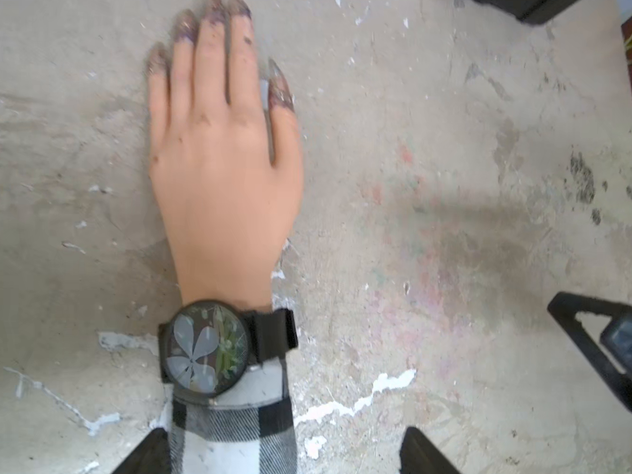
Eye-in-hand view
**How far forward along the tool axis does the small black round-faced wristwatch near column 206, row 353 sit relative to the gripper's fingertips?**
48 mm or so.

**distance gripper fingertips→the black-and-white checked sleeve near column 236, row 459?**
Estimated at 65 mm.

**How far must I translate sideways so my jaws align with the small black round-faced wristwatch near column 206, row 353?**
I'd say 37 mm to the left.

